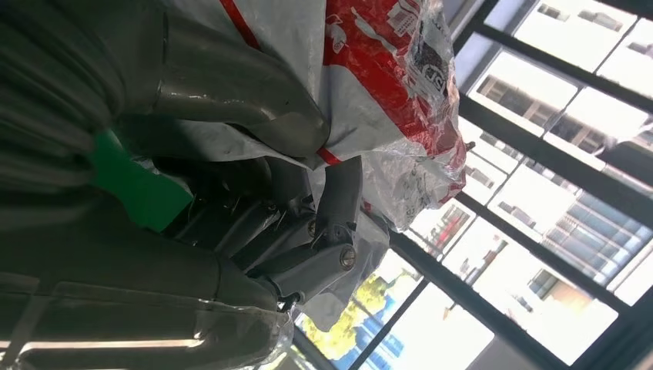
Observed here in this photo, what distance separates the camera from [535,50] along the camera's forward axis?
1.70 metres

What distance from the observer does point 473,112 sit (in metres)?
1.92

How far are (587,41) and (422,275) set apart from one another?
151.8 centimetres

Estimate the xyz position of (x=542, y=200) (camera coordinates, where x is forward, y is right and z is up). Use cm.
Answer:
(177.7, 117.3, -6.1)

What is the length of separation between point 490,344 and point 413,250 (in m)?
0.63

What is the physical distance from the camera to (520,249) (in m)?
1.78

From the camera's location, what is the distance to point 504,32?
5.674ft

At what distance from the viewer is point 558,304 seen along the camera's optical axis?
168.2cm

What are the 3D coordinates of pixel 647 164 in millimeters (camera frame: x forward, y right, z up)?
(1589, 1559, 120)

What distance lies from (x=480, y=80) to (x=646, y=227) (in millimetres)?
1096

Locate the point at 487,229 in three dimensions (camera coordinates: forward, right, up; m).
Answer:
(1.856, 0.909, -0.224)

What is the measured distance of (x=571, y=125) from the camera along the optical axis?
1746mm

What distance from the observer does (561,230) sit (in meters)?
1.72

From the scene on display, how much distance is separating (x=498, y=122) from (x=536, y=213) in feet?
1.76

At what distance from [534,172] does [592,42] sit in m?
0.71

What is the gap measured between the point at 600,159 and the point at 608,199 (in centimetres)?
20.4

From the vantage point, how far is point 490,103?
1.92 meters

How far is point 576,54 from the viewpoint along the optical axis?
171.8 centimetres
